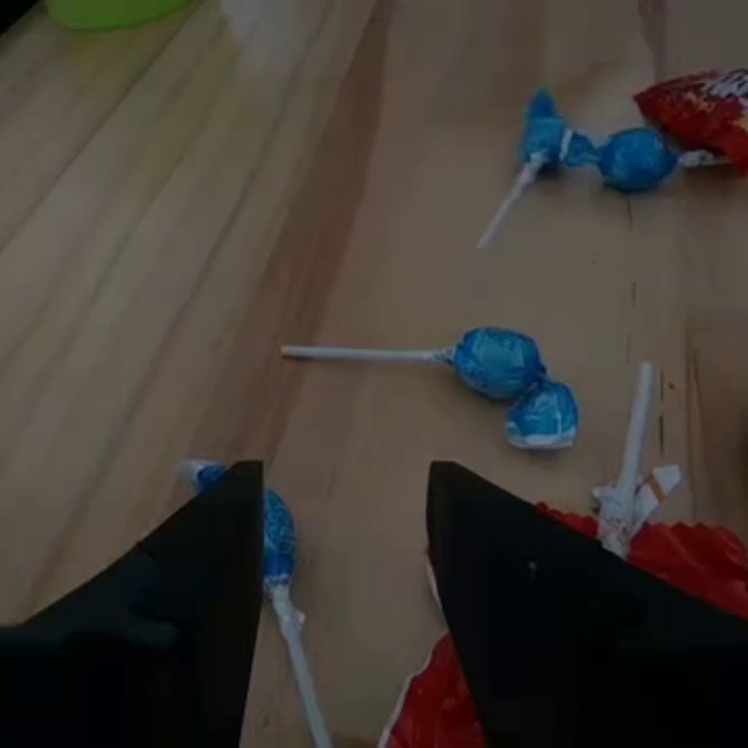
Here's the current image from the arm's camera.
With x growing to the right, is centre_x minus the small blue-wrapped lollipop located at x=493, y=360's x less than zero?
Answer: yes
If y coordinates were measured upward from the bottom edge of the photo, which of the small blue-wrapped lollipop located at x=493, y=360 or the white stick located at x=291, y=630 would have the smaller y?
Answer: the white stick
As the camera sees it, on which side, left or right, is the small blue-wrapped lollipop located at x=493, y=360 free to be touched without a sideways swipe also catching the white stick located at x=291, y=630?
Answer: right
